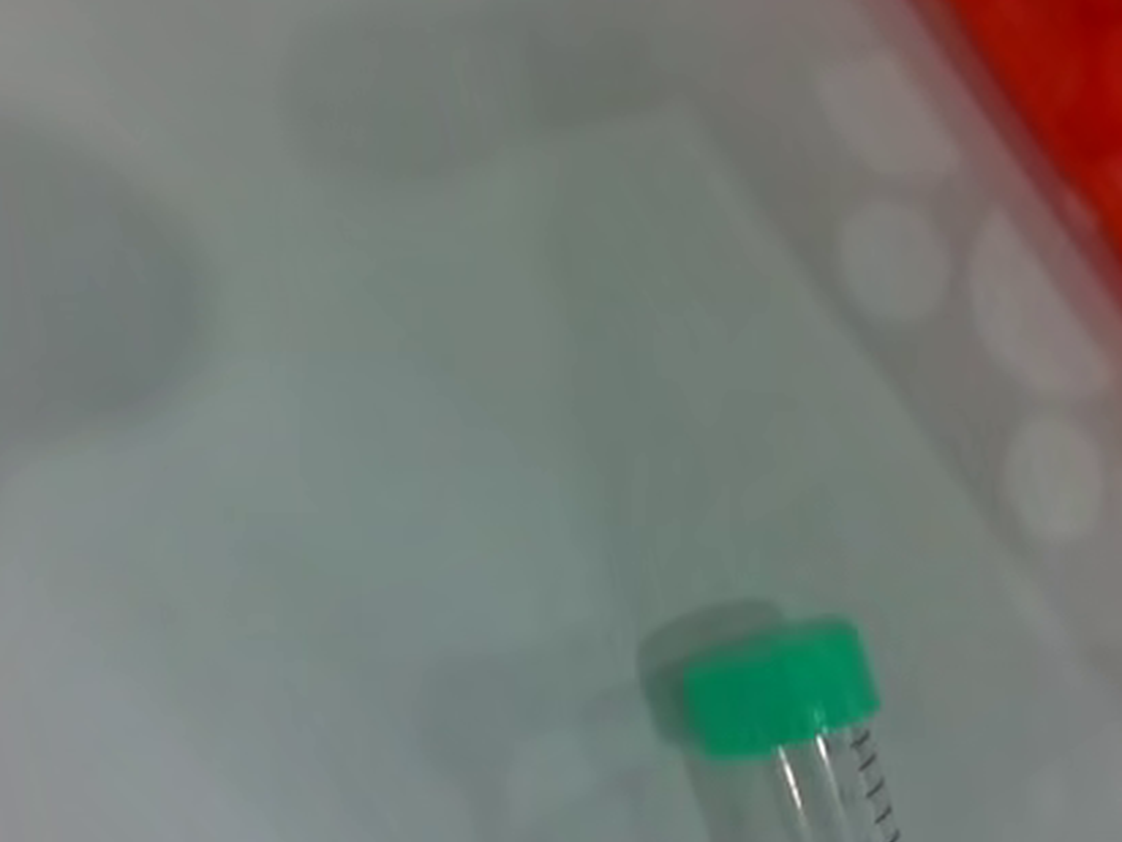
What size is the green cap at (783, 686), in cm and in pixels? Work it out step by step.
Real size ≈ 2.1 cm
Edges: (689, 718), (865, 660)
Size in the image = √((865 − 689)² + (718 − 660)²) = 185 px
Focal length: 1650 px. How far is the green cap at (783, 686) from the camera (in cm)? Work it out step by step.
Depth = focal length × real size ÷ size in the image = 1650 × 2.1 ÷ 185 = 18.7 cm
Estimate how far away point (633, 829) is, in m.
0.19
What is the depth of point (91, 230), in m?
0.17
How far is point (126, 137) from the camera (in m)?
0.18
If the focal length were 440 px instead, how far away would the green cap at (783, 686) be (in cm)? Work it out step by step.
Depth = focal length × real size ÷ size in the image = 440 × 2.1 ÷ 185 = 5.0 cm
